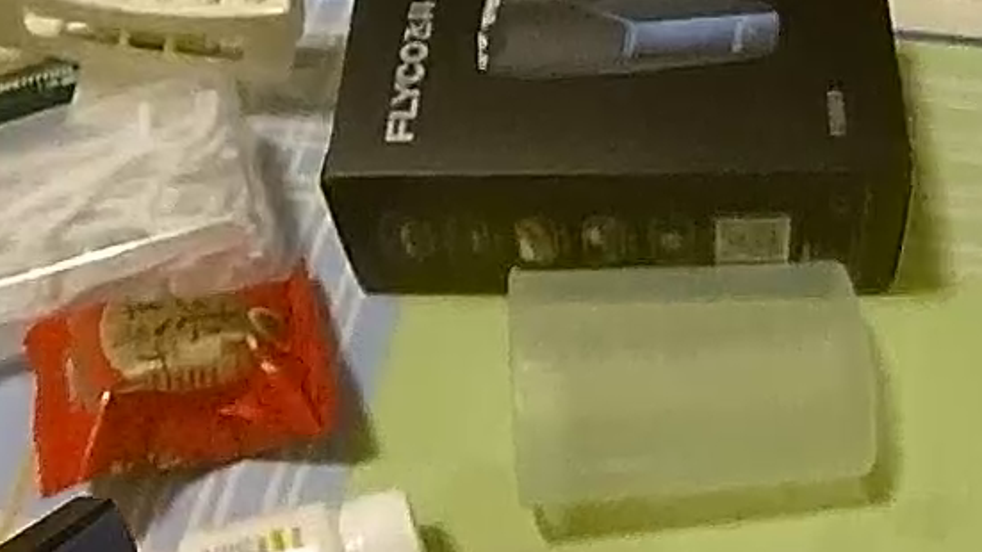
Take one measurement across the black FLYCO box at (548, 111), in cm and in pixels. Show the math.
Physical span ≈ 12.4 cm
Endpoints: (335, 113), (902, 108)
Apparent span = √((902 - 335)² + (113 - 108)²) = 567 px
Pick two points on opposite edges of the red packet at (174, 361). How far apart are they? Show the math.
Physical span ≈ 3.7 cm
Endpoints: (163, 301), (194, 466)
Apparent span = √((194 - 163)² + (466 - 301)²) = 168 px
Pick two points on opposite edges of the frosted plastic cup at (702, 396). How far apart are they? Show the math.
Physical span ≈ 7.4 cm
Endpoints: (512, 404), (877, 390)
Apparent span = √((877 - 512)² + (404 - 390)²) = 365 px
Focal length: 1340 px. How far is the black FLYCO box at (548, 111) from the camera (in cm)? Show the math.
Depth = focal length × physical span / apparent span = 1340 × 12.4 / 567 = 29.3 cm
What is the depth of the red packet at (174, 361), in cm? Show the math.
Depth = focal length × physical span / apparent span = 1340 × 3.7 / 168 = 29.5 cm
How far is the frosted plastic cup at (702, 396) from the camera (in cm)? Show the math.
Depth = focal length × physical span / apparent span = 1340 × 7.4 / 365 = 27.2 cm
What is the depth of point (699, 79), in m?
0.291
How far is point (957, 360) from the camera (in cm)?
29.3
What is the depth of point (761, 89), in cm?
28.8
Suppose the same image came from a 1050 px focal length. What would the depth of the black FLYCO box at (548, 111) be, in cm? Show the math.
Depth = focal length × physical span / apparent span = 1050 × 12.4 / 567 = 23.0 cm
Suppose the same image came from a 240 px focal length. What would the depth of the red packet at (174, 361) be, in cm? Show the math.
Depth = focal length × physical span / apparent span = 240 × 3.7 / 168 = 5.3 cm
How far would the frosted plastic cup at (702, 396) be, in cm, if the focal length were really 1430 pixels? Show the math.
Depth = focal length × physical span / apparent span = 1430 × 7.4 / 365 = 29.0 cm
